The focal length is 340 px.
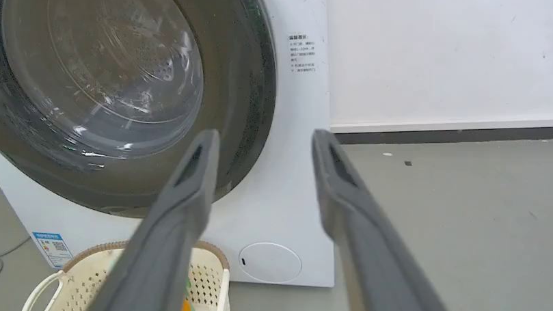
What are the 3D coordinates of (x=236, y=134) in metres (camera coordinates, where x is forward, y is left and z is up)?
(0.431, 0.052, 0.028)

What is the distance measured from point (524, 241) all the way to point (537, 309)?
0.503 feet

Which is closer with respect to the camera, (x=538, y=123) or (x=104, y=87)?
(x=104, y=87)

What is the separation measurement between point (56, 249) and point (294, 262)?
49.2cm

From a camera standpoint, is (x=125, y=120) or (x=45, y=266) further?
(x=45, y=266)

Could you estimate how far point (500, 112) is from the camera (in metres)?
0.939

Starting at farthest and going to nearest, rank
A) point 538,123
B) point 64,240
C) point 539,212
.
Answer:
point 538,123, point 539,212, point 64,240

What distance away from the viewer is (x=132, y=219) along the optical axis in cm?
59.4

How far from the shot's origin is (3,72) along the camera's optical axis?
1.488ft

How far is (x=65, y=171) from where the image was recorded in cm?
51.3

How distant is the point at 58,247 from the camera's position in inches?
26.64

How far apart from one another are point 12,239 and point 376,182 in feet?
3.192

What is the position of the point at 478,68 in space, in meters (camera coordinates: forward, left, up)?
(0.877, -0.529, 0.227)

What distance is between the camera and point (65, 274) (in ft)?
1.855

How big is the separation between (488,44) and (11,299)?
49.65 inches

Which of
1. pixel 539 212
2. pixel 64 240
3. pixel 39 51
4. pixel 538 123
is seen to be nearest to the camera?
pixel 39 51

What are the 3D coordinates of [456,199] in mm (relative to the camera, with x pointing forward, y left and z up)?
(828, -428, -103)

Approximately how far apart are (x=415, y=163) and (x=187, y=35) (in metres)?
0.744

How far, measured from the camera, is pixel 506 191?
83.0 centimetres

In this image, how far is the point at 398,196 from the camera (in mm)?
854

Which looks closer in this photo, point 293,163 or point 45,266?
point 293,163

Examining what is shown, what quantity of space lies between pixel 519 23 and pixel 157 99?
0.869m

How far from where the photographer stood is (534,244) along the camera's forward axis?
0.703 m
